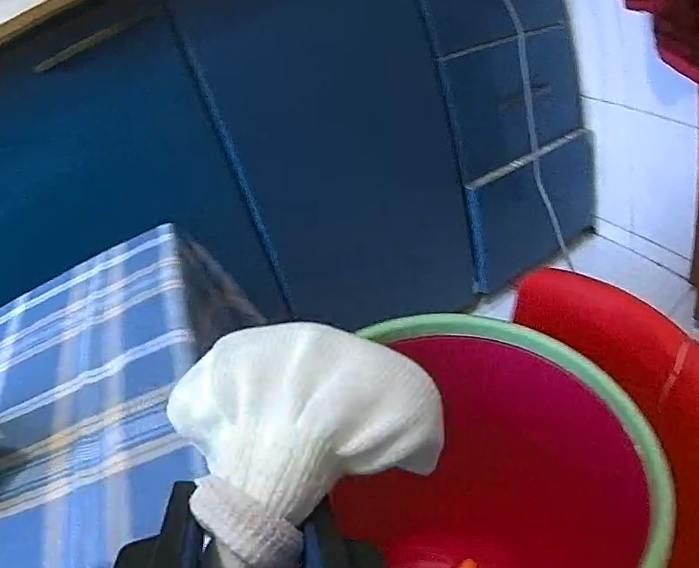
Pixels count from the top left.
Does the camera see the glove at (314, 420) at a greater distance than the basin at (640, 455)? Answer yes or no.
no
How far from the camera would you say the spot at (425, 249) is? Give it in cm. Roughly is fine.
96 cm
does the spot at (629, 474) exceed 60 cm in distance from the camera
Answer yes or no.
no
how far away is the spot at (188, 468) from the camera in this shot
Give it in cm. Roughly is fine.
22 cm
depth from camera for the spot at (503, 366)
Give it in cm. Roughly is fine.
35 cm
